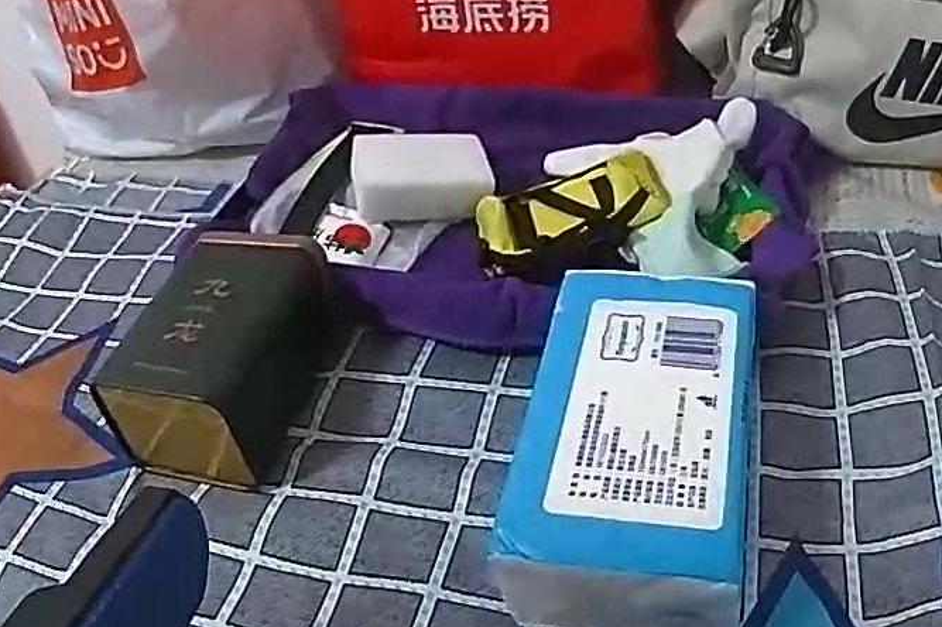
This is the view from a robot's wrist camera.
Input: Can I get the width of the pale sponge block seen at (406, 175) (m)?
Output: Something like 0.054 meters.
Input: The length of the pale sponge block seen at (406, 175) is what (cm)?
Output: around 8.4 centimeters
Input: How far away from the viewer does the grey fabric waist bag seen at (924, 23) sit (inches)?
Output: Roughly 20.1 inches from the viewpoint.
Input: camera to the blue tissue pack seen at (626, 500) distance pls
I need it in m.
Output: Approximately 0.302 meters.
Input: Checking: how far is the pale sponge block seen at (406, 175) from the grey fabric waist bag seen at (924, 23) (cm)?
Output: Around 33.8 centimeters.
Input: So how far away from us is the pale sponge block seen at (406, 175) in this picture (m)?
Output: Around 0.509 meters.
